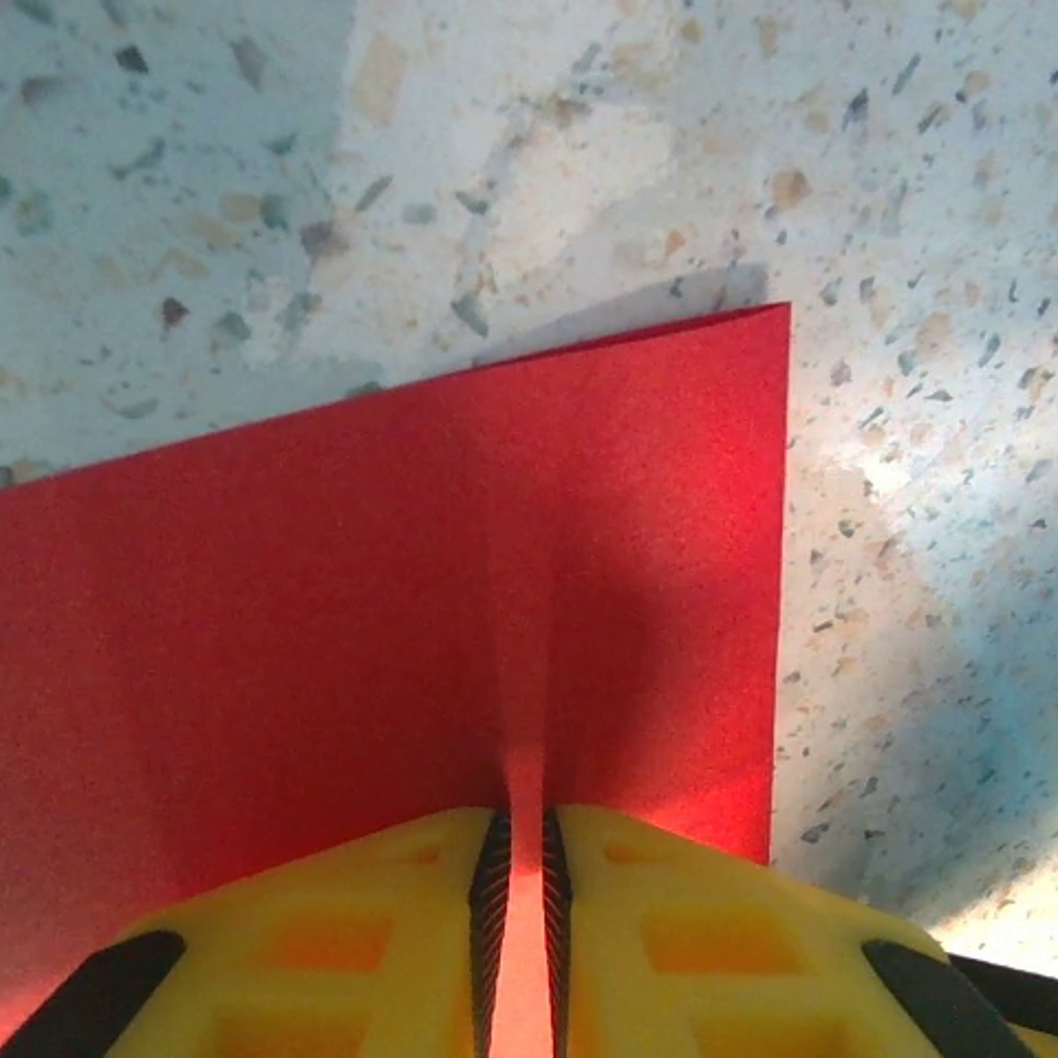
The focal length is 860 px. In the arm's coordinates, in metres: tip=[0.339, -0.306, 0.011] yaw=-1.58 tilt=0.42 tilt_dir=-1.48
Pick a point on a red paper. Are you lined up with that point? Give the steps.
Red paper: pixel (109, 688)
Spot straight below the gripper: (520, 843)
Offset right in the image ≈ -0.035 m
Offset up in the image ≈ 0.031 m
Image right, in the arm's axes = (cos(yaw), sin(yaw)) = (cos(-1.58), sin(-1.58)) = (-0.009, -1.000)
Image up, in the arm's axes = (-sin(yaw), cos(yaw)) = (1.000, -0.009)
Move = offset right · image right + offset up · image up = -0.035 · (-0.009, -1.000) + 0.031 · (1.000, -0.009) = (0.031, 0.035) m
Goal = tip + move = (0.339, -0.306) + (0.031, 0.035) = (0.370, -0.271) m
Length of the move = √(0.031² + 0.035²) = 0.047 m
Lined up (within 0.02 m)? 0.047 ≥ 0.02, so no
